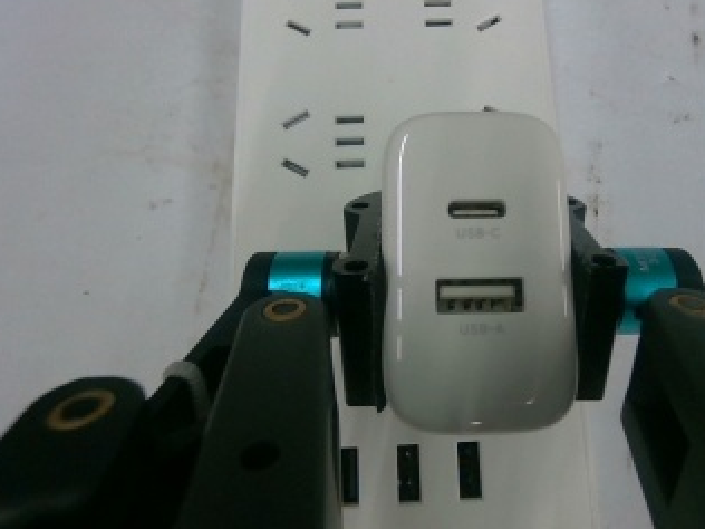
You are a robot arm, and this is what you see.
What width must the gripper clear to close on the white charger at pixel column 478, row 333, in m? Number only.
0.03

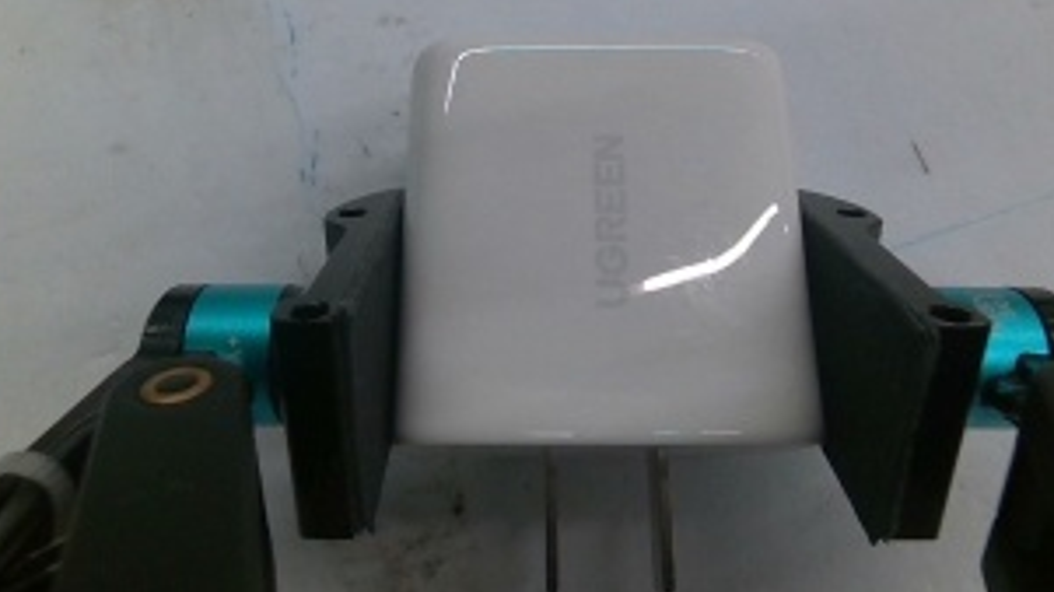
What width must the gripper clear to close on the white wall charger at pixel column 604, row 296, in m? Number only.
0.04

